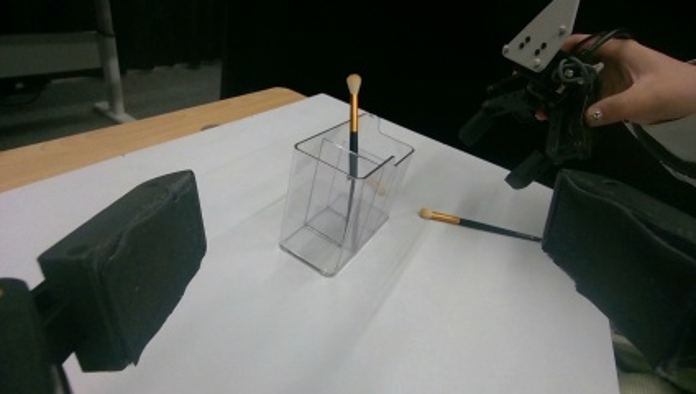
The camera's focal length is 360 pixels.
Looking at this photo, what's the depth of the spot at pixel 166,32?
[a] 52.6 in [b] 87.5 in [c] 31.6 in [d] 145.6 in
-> b
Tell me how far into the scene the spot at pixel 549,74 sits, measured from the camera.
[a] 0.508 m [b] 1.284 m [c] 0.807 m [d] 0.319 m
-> d
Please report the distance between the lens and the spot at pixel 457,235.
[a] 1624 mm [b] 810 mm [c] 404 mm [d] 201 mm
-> c
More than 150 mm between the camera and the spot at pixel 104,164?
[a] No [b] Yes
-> b
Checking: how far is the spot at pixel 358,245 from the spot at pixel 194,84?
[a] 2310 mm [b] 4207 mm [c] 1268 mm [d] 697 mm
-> a
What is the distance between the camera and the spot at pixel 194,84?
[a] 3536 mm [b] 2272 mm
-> b
